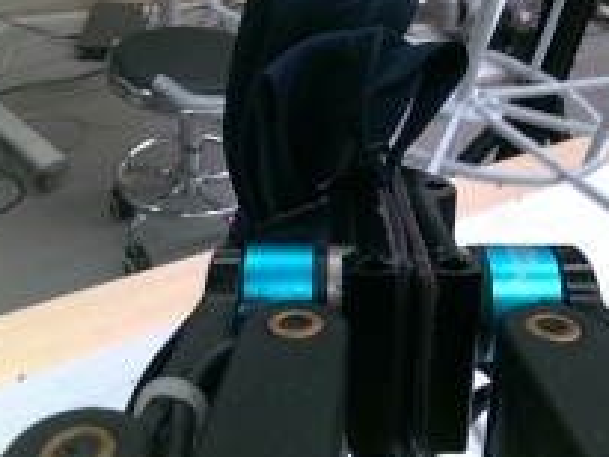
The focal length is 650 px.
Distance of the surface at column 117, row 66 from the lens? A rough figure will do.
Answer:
Its depth is about 46 inches.
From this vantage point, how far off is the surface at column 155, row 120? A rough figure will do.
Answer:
The camera is 73 inches from the surface at column 155, row 120.
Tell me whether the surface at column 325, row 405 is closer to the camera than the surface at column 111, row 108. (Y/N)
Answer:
Y
